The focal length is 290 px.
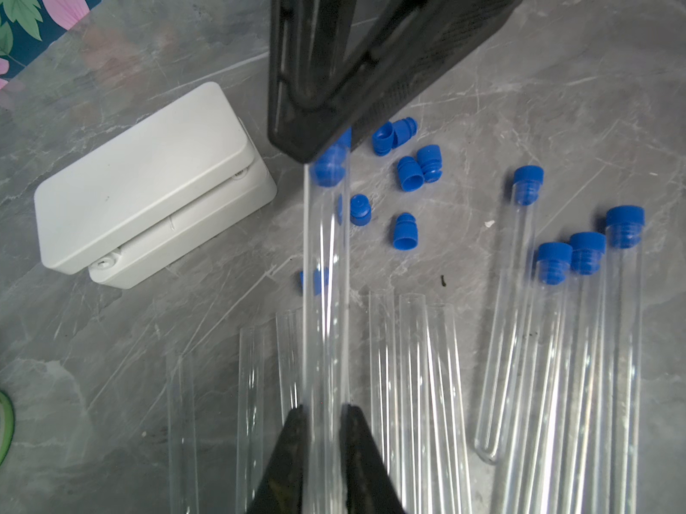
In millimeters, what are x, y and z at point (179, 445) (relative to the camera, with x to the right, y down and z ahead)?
(-102, 110, 175)

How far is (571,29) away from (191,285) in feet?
1.095

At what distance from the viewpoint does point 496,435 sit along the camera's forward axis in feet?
0.511

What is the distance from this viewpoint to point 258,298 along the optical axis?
196mm

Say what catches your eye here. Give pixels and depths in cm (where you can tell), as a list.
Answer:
- veined grey table [66, 333]: 20.9 cm
- thimble-shaped blue stopper [327, 171]

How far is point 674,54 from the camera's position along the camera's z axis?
0.674 ft

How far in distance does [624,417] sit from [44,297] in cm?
39.0

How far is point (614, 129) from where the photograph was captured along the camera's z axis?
0.196 meters

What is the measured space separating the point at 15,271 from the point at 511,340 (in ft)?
1.251

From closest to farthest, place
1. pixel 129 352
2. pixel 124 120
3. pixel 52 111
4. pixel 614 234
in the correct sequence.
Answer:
1. pixel 614 234
2. pixel 129 352
3. pixel 124 120
4. pixel 52 111

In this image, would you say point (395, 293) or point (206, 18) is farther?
point (206, 18)

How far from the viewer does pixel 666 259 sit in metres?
0.170

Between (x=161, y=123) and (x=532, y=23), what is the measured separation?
0.929 feet

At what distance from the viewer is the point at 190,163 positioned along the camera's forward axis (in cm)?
16.9

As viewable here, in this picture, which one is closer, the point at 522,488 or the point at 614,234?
the point at 522,488

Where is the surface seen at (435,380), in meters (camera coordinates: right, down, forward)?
(0.053, 0.066, 0.167)

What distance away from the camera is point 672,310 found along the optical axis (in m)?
0.162

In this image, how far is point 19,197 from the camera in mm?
257
